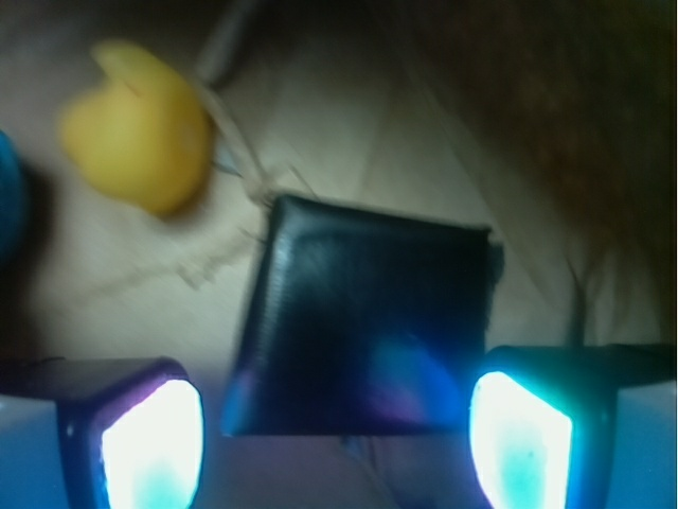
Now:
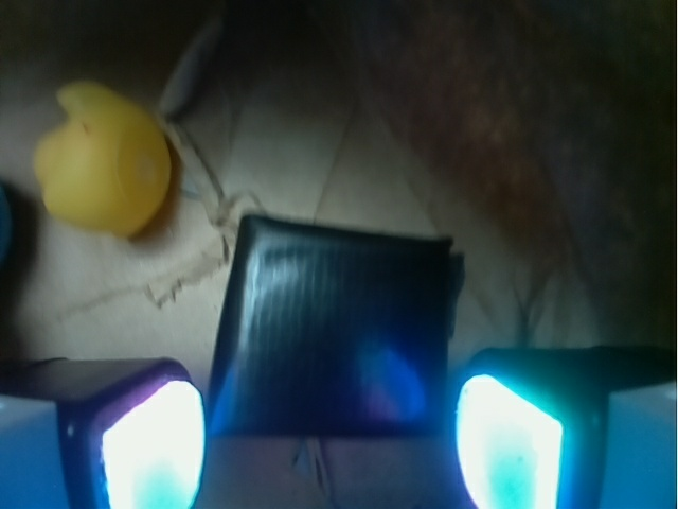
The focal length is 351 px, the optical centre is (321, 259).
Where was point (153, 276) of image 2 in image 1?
[185, 255]
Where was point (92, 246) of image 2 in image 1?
[118, 223]
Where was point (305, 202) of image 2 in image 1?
[348, 176]
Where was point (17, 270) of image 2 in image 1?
[32, 250]
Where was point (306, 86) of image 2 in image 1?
[347, 56]
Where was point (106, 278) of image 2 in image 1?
[134, 257]
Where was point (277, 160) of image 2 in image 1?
[318, 133]
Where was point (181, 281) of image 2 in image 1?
[217, 260]
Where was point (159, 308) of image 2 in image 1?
[194, 288]
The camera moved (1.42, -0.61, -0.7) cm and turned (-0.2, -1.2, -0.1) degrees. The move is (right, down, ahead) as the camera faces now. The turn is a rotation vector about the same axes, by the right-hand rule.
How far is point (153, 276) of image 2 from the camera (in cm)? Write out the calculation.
In image 1: (185, 255)
Lens distortion: small
Corrected for the turn = (185, 255) rotated by (0.2, 1.2, 0.1) degrees = (193, 254)
Disparity in x = 193 - 153 = 40 px
Pixels from centre = 193 - 321 = -128 px
Depth = (focal length × move right - pixels from centre × move ahead) / disparity = (351 × 1.42 - (-128) × (-0.7)) / 40 = (498.42 - 89.6) / 40 = 408.82 / 40 = 10.2 cm
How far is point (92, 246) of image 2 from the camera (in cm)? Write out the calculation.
In image 1: (118, 223)
Lens distortion: too large to triangulate
Depth ≈ 9.5 cm
